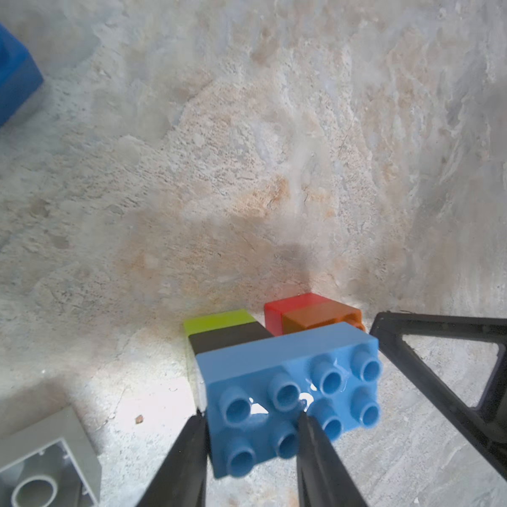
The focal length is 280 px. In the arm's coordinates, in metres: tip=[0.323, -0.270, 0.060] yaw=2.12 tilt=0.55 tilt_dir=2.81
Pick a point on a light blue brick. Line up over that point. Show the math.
Light blue brick: pixel (287, 360)
Spot straight below the gripper: (255, 427)
Offset right in the image: about 0.006 m
Offset up in the image: about 0.025 m
Image right, in the arm's axes = (cos(yaw), sin(yaw)) = (cos(2.12), sin(2.12)) = (-0.522, 0.853)
Image up, in the arm's axes = (-sin(yaw), cos(yaw)) = (-0.853, -0.522)
Move = offset right * image right + offset up * image up = 0.006 * (-0.522, 0.853) + 0.025 * (-0.853, -0.522) = (-0.024, -0.008) m
New position = tip + move = (0.323, -0.270) + (-0.024, -0.008) = (0.299, -0.278) m
Distance to move = sqrt((-0.024)^2 + (-0.008)^2) = 0.025 m
Lined up before moving (within 0.02 m)? 0.025 >= 0.02, so no
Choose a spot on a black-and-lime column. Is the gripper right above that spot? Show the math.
Black-and-lime column: pixel (225, 334)
Spot straight below the gripper: (255, 427)
Offset right in the image: about -0.002 m
Offset up in the image: about 0.024 m
Image right, in the arm's axes = (cos(yaw), sin(yaw)) = (cos(2.12), sin(2.12)) = (-0.522, 0.853)
Image up, in the arm's axes = (-sin(yaw), cos(yaw)) = (-0.853, -0.522)
Move = offset right * image right + offset up * image up = -0.002 * (-0.522, 0.853) + 0.024 * (-0.853, -0.522) = (-0.019, -0.014) m
New position = tip + move = (0.323, -0.270) + (-0.019, -0.014) = (0.304, -0.284) m
Distance to move = sqrt((-0.019)^2 + (-0.014)^2) = 0.024 m
Lined up (within 0.02 m)? 0.024 >= 0.02, so no
